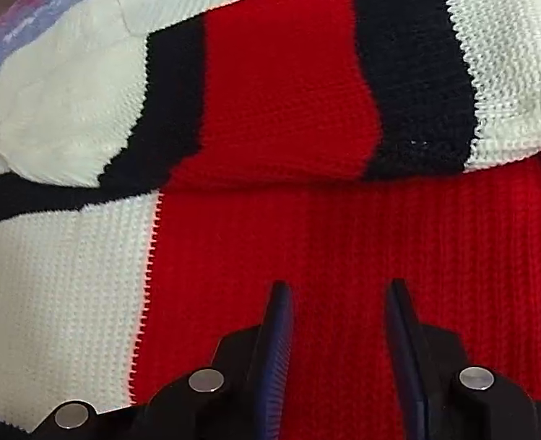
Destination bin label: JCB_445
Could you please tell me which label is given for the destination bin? JCB_445
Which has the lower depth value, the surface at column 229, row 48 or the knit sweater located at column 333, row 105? The knit sweater located at column 333, row 105
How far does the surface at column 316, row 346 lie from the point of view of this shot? Roughly 181 mm
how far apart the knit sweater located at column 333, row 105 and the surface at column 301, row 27 Roughly 59 mm
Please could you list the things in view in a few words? Striped knit fabric, two dark gripper fingers
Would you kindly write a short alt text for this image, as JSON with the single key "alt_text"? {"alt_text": "Folded red, black and white knit fabric seen above two dark gripper fingers"}
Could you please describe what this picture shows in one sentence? A close-up view of a knitted fabric item with red, black and white stripes, partly folded over, with two dark gripper fingers at the bottom edge.
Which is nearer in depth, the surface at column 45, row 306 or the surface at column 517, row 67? The surface at column 517, row 67
